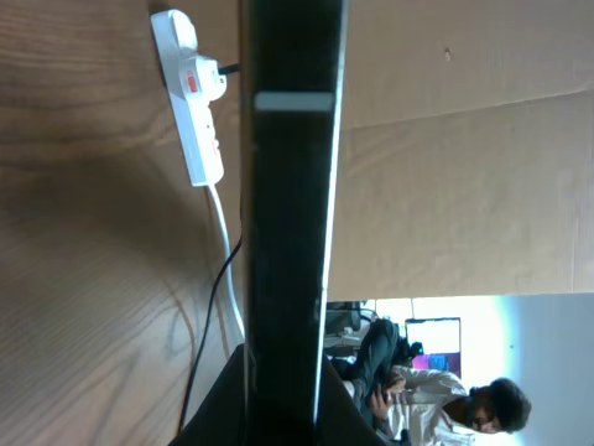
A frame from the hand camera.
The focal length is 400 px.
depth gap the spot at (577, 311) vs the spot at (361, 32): 99.0 inches
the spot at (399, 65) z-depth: 32.2 inches
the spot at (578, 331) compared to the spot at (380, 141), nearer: the spot at (380, 141)
